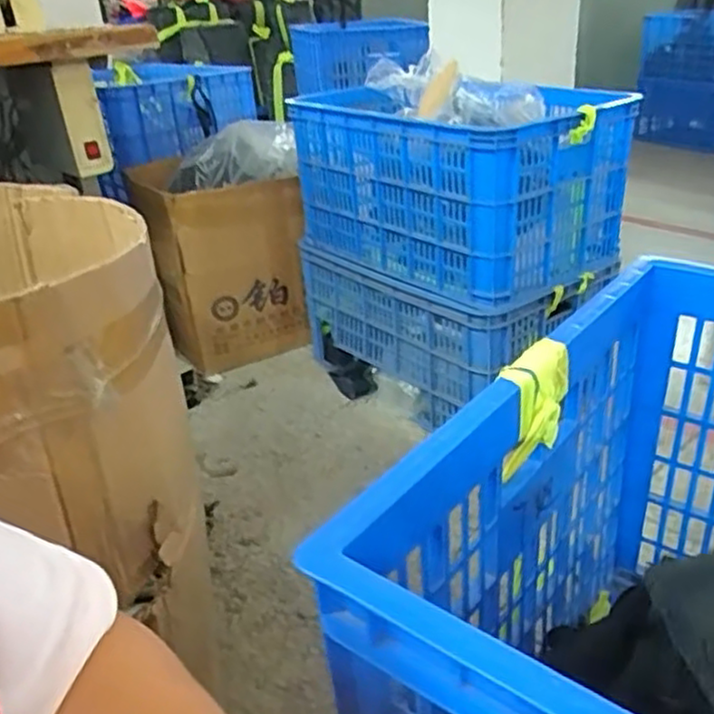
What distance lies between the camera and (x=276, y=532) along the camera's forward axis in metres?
1.145

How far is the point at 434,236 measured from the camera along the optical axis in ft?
3.962

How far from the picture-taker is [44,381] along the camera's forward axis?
47.3 cm

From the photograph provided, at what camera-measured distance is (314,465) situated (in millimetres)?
1326

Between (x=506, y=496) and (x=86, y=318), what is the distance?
38.7cm

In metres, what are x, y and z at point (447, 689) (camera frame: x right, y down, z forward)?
(0.054, 0.199, 0.414)

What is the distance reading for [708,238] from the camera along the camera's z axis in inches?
88.24

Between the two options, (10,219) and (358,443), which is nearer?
(10,219)

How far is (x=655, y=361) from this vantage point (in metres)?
0.849

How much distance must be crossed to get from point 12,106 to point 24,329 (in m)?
1.155

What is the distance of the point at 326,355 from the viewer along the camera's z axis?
1610 mm

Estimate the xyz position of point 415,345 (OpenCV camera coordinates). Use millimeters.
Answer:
(112, -22, 1324)

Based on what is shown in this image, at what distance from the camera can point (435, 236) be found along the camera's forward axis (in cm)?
120.5

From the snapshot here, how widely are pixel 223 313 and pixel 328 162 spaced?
0.435 meters

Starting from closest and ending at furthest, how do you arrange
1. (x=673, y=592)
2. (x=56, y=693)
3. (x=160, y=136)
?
(x=56, y=693) < (x=673, y=592) < (x=160, y=136)

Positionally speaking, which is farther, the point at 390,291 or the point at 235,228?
the point at 235,228

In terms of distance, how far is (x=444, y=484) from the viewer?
54.3 cm

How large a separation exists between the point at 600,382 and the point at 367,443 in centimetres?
65.3

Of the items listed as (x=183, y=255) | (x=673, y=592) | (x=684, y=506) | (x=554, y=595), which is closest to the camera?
(x=673, y=592)

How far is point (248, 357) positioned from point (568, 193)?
833mm

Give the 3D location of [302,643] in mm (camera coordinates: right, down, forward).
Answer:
(-76, 402, 985)

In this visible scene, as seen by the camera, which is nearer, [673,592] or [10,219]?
[673,592]

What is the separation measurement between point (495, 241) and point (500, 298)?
10.1 cm
